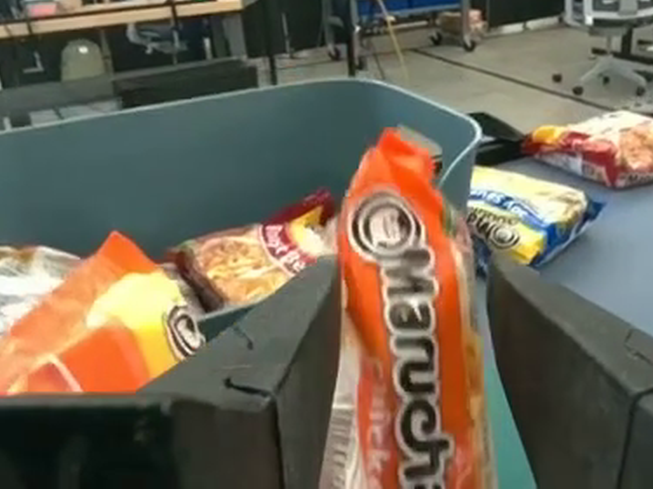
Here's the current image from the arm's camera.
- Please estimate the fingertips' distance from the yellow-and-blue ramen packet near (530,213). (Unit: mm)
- 296 mm
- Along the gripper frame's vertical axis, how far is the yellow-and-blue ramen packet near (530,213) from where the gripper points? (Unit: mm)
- down by 97 mm
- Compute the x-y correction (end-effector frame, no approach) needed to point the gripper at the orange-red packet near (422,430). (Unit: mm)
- right by 0 mm, then down by 20 mm
